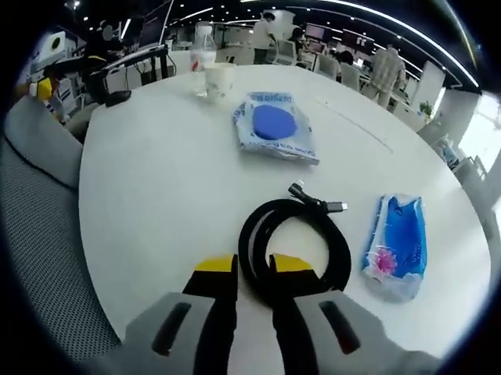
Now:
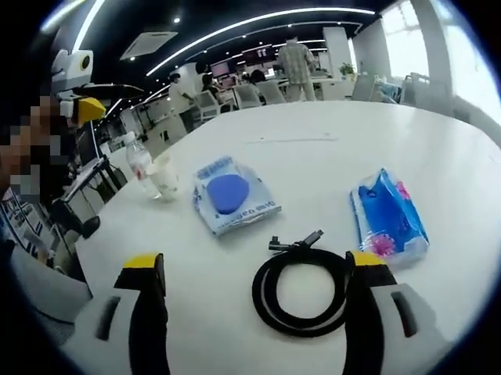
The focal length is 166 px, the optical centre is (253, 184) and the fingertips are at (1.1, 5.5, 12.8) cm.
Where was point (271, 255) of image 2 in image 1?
[287, 196]
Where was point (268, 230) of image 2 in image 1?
[295, 175]
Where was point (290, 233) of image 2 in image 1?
[315, 191]
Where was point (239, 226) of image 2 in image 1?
[270, 153]
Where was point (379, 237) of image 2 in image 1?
[387, 253]
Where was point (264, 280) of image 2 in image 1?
[265, 217]
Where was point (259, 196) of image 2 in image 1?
[302, 142]
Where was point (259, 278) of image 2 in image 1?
[261, 212]
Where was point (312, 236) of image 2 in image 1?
[335, 205]
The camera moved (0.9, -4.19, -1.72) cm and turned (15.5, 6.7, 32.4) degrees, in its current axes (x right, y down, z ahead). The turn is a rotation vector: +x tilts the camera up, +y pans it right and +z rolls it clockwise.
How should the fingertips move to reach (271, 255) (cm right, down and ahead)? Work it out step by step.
Same point in image 1: (287, 196)
Lens distortion: too large to triangulate
Estimated depth: about 18.9 cm
Right of the camera: about 2.1 cm
Down from the camera: about 8.6 cm
From the fingertips = (right, down, depth) - fingertips = (2.1, 8.6, 18.9) - (1.1, 5.5, 12.8) = (1.0, 3.1, 6.1) cm
Between the fingers? no
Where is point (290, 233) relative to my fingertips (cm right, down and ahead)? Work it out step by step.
Same point in image 1: (315, 191)
Lens distortion: too large to triangulate
Estimated depth: about 20.8 cm
Right of the camera: about 4.9 cm
Down from the camera: about 6.4 cm
From the fingertips = (right, down, depth) - fingertips = (4.9, 6.4, 20.8) - (1.1, 5.5, 12.8) = (3.8, 0.9, 8.0) cm
Between the fingers? no
